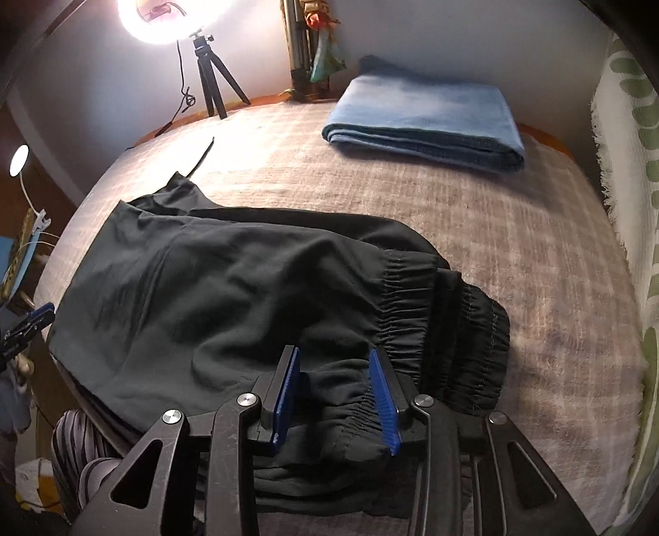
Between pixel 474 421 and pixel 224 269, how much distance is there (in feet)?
0.517

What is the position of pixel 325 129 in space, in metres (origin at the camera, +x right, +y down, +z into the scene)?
(-0.004, -0.183, 0.261)

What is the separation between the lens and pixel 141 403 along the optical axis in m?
0.133

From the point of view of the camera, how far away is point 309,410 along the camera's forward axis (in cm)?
11.7

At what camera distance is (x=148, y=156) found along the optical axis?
1.322 feet

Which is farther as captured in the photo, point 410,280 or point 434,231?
point 434,231

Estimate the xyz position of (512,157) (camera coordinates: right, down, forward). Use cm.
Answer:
(19.6, -13.6, 19.4)

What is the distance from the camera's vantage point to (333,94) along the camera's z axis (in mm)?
371

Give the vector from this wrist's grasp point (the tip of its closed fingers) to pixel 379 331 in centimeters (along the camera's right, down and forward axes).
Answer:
(2.4, -1.2, -0.3)

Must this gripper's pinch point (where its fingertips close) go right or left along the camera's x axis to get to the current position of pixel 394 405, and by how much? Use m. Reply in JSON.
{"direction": "right", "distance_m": 0.020}

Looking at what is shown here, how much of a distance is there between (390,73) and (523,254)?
0.367 meters

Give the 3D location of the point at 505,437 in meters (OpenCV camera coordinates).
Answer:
(0.052, 0.045, 0.051)

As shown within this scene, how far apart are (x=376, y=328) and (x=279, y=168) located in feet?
0.752

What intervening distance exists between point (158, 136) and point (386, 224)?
0.667 metres

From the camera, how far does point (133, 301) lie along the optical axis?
6.52 inches

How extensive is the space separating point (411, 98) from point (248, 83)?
368 mm

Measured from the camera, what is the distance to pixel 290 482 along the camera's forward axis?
0.105 m

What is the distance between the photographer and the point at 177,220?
201 millimetres

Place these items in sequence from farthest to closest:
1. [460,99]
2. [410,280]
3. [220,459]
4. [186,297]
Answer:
[460,99], [186,297], [410,280], [220,459]

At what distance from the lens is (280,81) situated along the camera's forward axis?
398mm

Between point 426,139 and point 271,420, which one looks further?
point 426,139

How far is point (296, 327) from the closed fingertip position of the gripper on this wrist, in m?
0.024

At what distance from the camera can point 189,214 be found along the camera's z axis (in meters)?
0.230

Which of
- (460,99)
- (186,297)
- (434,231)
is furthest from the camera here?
(460,99)

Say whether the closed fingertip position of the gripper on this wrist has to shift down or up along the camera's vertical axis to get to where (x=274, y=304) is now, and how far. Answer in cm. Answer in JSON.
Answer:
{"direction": "up", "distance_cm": 2.5}

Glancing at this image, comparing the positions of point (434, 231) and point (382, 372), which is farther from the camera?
point (434, 231)
